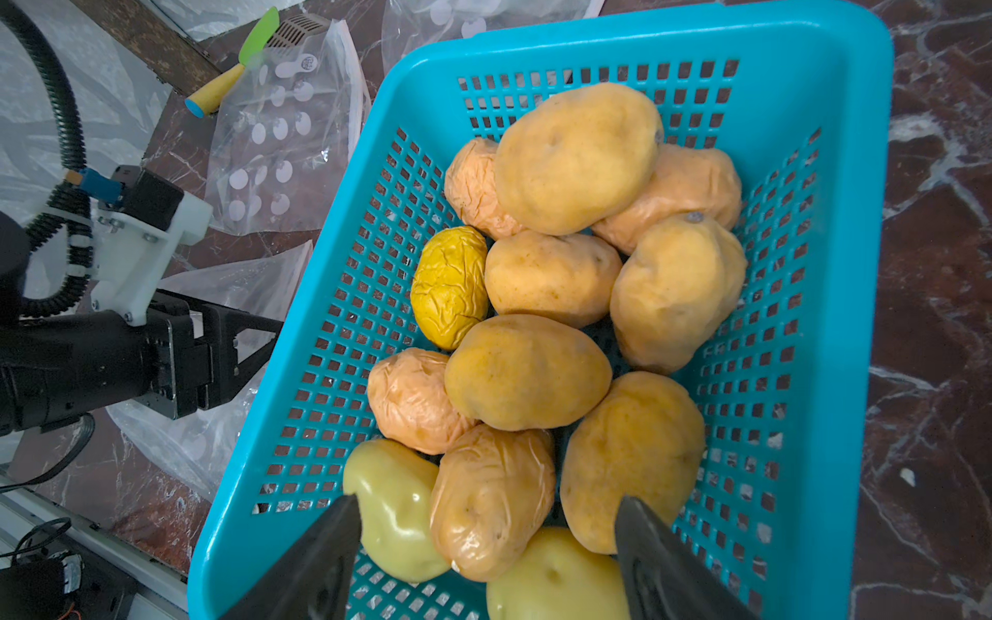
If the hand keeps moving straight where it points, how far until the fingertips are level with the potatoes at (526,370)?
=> 8.2 cm
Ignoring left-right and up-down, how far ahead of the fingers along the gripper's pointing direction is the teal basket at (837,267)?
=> 5.8 cm
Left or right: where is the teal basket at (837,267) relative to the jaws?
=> right
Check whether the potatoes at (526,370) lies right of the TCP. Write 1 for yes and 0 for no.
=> 1
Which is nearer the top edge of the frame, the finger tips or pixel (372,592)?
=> the finger tips
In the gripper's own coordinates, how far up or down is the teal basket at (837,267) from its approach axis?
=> 4.5 cm up
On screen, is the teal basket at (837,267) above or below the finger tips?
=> above
